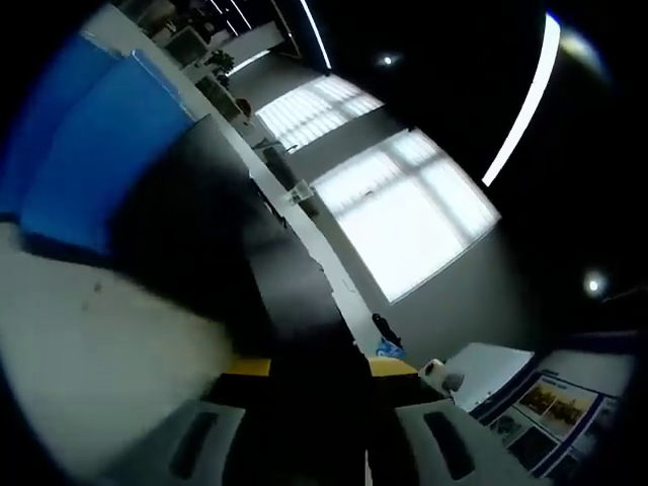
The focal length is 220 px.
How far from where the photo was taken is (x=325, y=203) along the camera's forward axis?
261.3cm

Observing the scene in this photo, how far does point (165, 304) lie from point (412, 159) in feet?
9.66

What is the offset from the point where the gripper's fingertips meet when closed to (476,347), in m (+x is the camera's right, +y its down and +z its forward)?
(1.161, 0.628, 1.063)

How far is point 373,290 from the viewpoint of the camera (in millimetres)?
2170

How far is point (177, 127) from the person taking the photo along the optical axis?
0.481 ft

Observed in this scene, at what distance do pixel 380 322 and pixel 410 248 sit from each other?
3.522 feet

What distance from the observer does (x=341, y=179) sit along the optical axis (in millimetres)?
2639

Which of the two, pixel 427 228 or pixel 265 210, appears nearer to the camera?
pixel 265 210

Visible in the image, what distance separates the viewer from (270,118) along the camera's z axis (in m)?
3.51

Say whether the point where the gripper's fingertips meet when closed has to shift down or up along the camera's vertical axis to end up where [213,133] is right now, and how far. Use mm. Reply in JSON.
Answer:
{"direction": "up", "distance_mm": 210}

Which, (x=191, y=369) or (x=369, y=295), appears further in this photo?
(x=369, y=295)

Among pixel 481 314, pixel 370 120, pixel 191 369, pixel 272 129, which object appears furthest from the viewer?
pixel 272 129

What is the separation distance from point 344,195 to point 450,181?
4.484 ft

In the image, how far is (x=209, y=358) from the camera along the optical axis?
94 millimetres

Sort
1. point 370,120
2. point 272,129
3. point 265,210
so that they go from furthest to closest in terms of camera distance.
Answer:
point 272,129, point 370,120, point 265,210

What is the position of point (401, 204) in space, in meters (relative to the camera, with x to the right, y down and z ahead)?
(0.923, -0.617, 2.307)

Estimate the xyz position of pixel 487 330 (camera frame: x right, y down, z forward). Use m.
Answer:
(1.744, 0.771, 1.651)

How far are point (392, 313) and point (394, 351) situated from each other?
1582mm

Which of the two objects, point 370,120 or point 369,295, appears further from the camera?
point 370,120

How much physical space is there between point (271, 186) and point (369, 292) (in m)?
1.75

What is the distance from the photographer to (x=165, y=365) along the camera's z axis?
6.7cm

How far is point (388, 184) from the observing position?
241.9 cm

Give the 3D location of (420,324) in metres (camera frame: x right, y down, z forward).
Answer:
(0.996, 0.677, 1.919)

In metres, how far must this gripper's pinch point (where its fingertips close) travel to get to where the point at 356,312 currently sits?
0.71

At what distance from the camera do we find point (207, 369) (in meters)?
0.09

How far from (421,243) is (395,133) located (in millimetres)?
1716

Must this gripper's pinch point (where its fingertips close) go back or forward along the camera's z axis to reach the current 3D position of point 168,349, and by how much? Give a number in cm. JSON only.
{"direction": "back", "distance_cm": 5.1}
